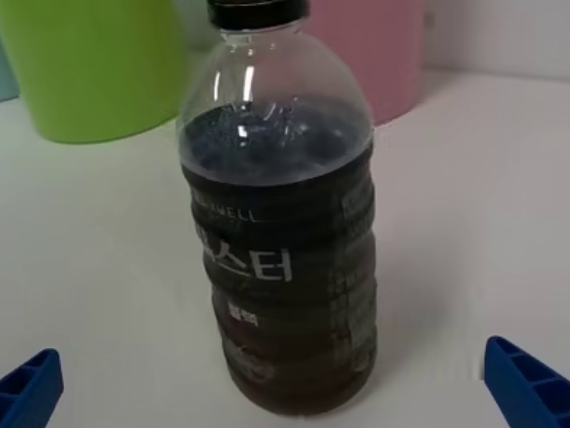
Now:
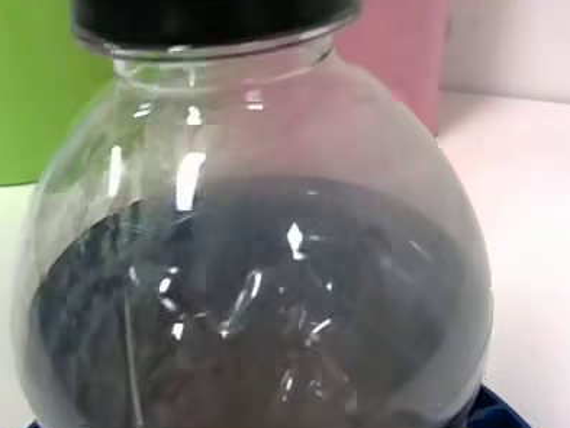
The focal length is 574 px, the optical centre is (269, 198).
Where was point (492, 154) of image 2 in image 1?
[459, 114]
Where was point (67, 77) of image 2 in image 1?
[137, 58]
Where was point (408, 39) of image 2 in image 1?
[391, 27]
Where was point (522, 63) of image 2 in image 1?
[489, 45]
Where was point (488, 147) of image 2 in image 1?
[456, 109]
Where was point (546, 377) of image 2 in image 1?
[471, 247]
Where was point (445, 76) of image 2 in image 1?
[429, 57]
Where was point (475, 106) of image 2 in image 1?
[451, 80]
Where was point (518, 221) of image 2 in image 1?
[470, 158]
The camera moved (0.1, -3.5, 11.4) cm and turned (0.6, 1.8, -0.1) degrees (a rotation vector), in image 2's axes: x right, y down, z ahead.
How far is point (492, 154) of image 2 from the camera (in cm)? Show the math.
Match in image 1: (459, 114)
Lens distortion: small
With the camera's turn undone = (459, 114) rotated by (-0.6, -1.8, 0.1) degrees = (439, 121)
Disparity in x = 439 - 492 = -53 px
Pixels from centre = 439 - 269 = 170 px
Depth = (focal length * move right - pixels from centre * move ahead) / disparity = (574 * 0.1 - 170 * 11.4) / (-53) = (57.4 - 1938) / (-53) = -1880.6 / (-53) = 35.5 cm
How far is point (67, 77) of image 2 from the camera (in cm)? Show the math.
Match in image 1: (137, 58)
Lens distortion: small
With the camera's turn undone = (137, 58) rotated by (-0.6, -1.8, 0.1) degrees = (118, 63)
Disparity in x = 118 - 67 = 51 px
Pixels from centre = 118 - 269 = -151 px
Depth = (focal length * move right - pixels from centre * move ahead) / disparity = (574 * 0.1 - (-151) * 11.4) / 51 = (57.4 - (-1721.4)) / 51 = 1778.8 / 51 = 34.9 cm
